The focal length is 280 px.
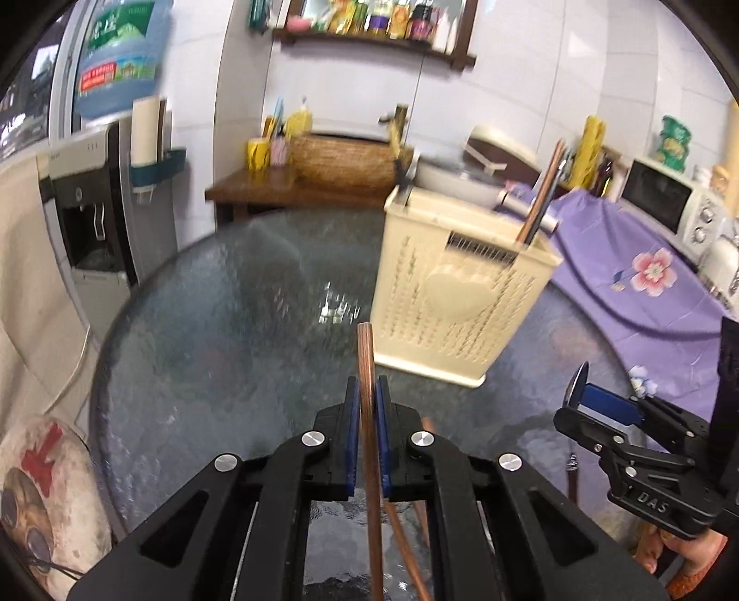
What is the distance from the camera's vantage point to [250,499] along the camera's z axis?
0.06 meters

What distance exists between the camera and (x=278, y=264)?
396 millimetres

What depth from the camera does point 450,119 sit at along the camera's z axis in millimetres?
909

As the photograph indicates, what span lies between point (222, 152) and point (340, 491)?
0.93 metres

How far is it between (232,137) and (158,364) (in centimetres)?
80.9

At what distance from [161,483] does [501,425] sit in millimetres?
306

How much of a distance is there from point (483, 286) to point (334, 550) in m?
0.22

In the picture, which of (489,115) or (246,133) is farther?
(489,115)

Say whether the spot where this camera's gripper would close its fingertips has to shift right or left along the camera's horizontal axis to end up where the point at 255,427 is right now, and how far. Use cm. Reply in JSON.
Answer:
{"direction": "left", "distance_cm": 9.3}

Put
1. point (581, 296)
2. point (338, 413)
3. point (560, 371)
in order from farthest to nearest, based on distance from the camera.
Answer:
1. point (581, 296)
2. point (560, 371)
3. point (338, 413)

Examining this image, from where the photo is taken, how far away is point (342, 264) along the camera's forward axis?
42.4cm

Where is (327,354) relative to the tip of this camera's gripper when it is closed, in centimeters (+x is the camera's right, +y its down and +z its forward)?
(-4.2, 0.8, 15.0)

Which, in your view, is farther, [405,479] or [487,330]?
[487,330]

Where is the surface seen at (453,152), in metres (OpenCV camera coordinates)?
(0.347, -0.654, 1.000)

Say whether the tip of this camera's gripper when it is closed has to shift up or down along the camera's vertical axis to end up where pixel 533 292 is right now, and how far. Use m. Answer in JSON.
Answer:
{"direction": "up", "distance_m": 0.050}

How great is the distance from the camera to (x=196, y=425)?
0.19 m

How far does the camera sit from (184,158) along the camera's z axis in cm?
57.5

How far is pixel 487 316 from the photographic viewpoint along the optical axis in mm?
221

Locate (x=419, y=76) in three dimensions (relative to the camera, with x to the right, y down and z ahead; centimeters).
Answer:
(19.2, -90.4, 79.9)

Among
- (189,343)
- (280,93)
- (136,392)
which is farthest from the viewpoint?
(280,93)

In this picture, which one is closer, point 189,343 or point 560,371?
point 189,343

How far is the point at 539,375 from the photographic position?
0.994ft

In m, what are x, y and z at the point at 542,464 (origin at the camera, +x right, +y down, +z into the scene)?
(0.166, 0.148, 0.206)

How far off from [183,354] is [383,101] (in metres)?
1.09

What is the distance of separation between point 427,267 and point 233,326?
8.43 inches

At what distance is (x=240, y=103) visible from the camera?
2.203 ft

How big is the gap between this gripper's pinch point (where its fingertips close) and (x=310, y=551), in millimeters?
133
